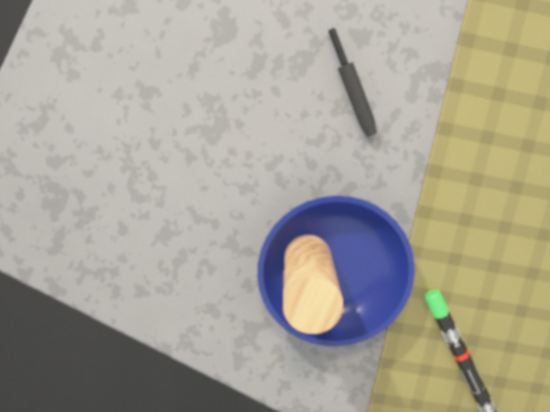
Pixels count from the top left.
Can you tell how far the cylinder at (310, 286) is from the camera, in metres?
0.215 m from the camera.

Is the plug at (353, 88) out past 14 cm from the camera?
yes

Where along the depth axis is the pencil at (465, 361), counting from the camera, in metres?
0.289 m.

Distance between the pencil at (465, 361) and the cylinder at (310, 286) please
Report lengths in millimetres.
127 mm or so.

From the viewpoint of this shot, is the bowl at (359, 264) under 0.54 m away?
yes

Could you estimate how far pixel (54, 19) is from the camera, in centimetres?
Depth: 27.1 cm.

